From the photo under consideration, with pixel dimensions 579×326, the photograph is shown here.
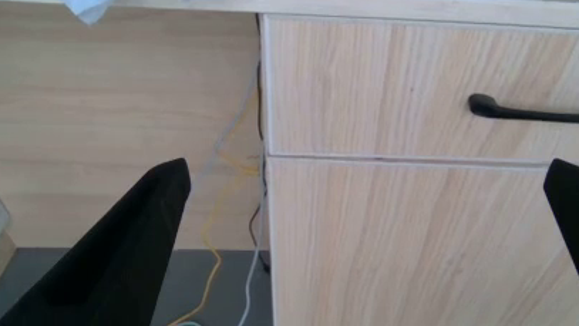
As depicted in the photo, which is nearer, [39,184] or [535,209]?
[535,209]

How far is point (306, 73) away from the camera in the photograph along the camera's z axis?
35.9 cm

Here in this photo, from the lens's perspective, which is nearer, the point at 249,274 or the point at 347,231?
the point at 347,231

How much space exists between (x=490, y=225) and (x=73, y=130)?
2.799 feet

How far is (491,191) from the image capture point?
17.37 inches

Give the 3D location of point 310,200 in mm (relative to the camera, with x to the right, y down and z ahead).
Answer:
(23, 38, 462)

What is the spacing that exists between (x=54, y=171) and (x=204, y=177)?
329 millimetres

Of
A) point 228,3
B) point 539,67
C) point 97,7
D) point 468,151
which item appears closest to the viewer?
point 97,7

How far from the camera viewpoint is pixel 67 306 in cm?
8.0

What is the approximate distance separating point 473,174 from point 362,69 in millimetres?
164

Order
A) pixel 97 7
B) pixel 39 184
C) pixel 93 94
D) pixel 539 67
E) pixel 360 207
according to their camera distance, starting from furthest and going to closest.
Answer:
1. pixel 39 184
2. pixel 93 94
3. pixel 360 207
4. pixel 539 67
5. pixel 97 7

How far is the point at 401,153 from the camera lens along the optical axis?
0.423 m

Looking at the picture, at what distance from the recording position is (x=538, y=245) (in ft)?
1.598

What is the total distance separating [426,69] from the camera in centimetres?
35.4

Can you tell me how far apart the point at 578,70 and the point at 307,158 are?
9.27 inches

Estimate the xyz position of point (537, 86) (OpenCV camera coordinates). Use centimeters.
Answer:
(20.1, -6.2, 36.4)

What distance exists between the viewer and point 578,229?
0.104 meters

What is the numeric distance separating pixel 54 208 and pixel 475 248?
1034mm

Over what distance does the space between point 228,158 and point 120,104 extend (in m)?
0.237

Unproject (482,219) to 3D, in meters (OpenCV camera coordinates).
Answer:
(0.202, 0.060, 0.466)

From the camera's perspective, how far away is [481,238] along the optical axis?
48.4 centimetres

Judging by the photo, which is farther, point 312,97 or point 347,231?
point 347,231

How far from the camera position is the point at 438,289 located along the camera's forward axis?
1.795 feet
